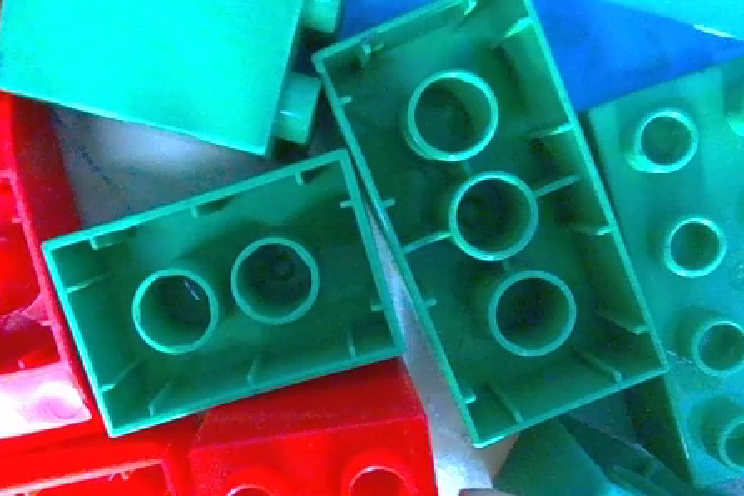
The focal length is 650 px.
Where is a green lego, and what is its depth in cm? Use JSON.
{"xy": [458, 124], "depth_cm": 10.0}
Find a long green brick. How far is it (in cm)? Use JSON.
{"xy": [709, 157], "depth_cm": 9.9}
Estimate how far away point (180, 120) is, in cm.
8.6
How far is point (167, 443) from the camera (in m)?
0.104
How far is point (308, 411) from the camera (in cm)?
9.0
